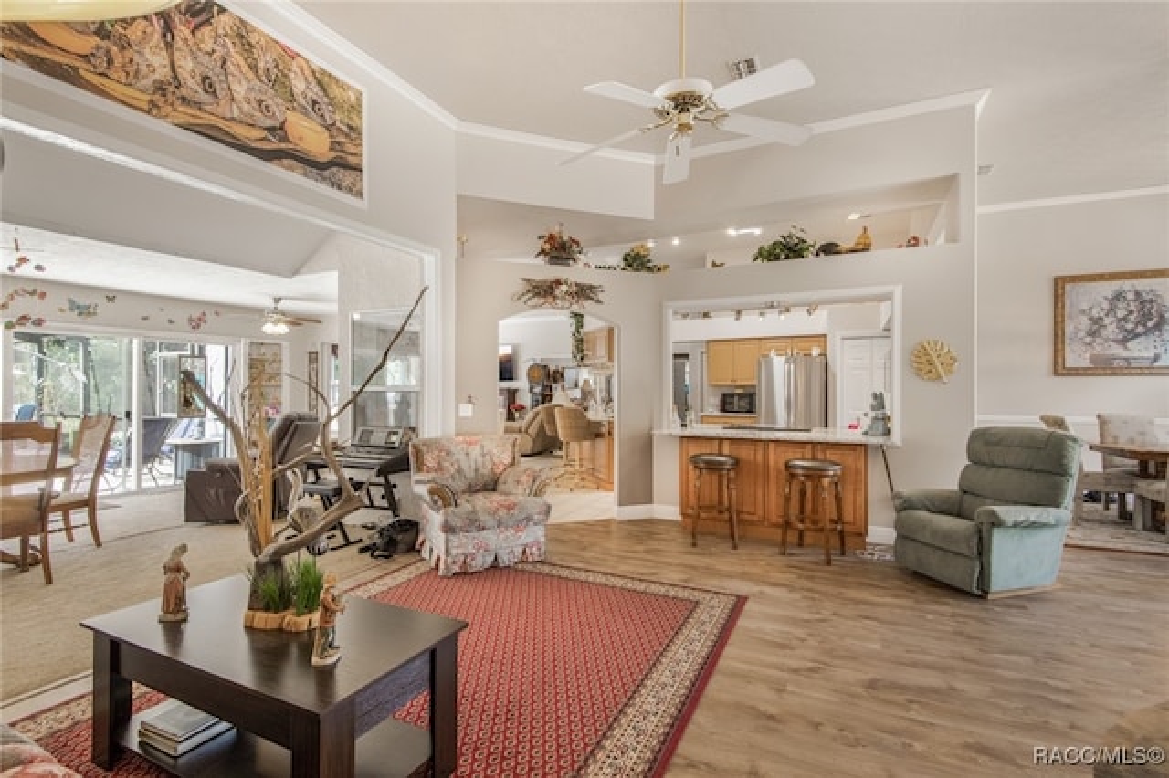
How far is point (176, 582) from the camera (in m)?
1.937
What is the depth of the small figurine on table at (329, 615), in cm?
167.3
